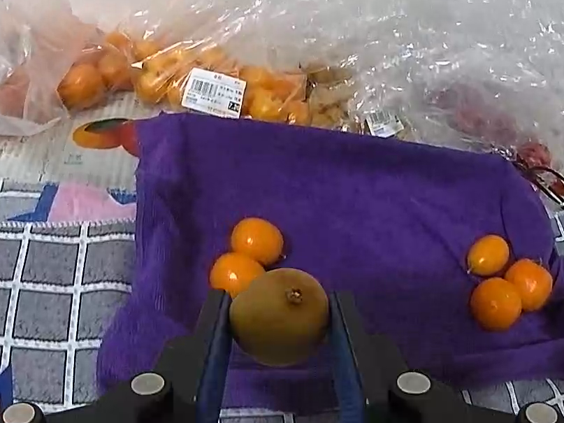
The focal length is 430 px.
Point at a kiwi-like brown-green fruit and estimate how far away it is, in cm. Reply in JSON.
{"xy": [280, 314], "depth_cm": 10.4}
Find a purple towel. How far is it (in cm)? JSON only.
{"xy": [356, 198], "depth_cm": 35.5}
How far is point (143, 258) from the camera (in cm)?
24.2
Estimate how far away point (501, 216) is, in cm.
38.1
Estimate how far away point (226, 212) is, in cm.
31.0
